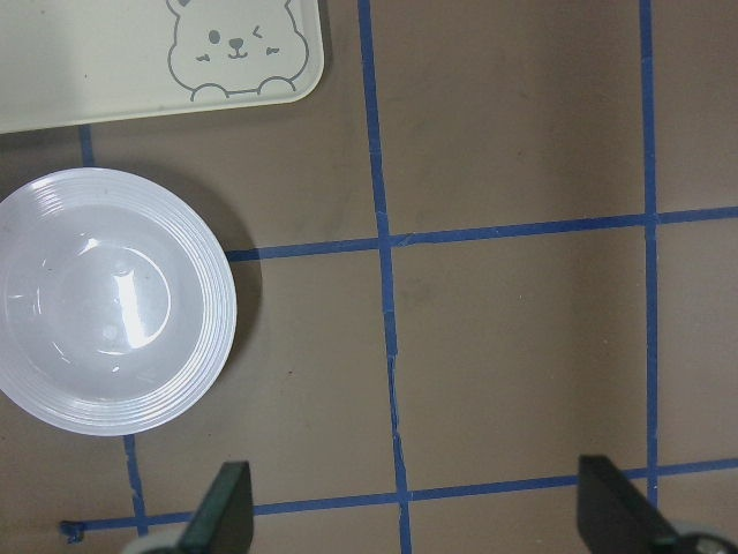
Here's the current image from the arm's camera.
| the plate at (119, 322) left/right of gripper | Left |
